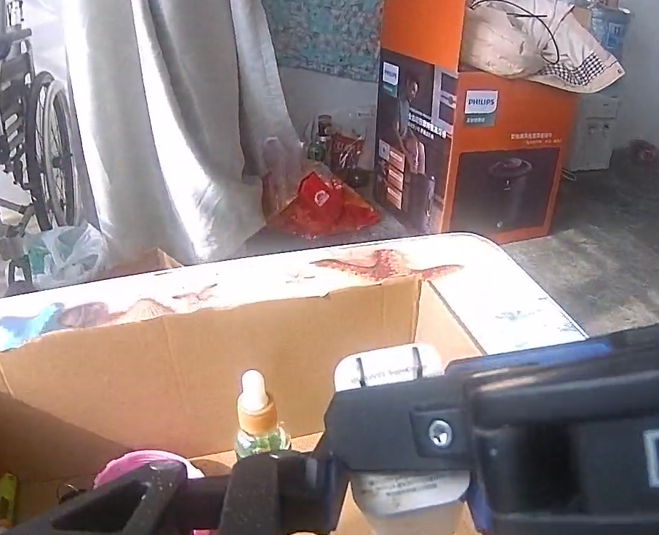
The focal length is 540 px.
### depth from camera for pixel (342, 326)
0.33 m

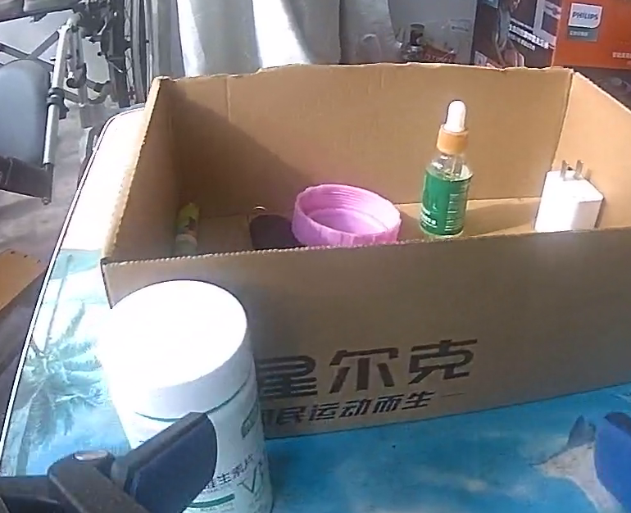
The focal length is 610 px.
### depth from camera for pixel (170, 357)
0.19 m

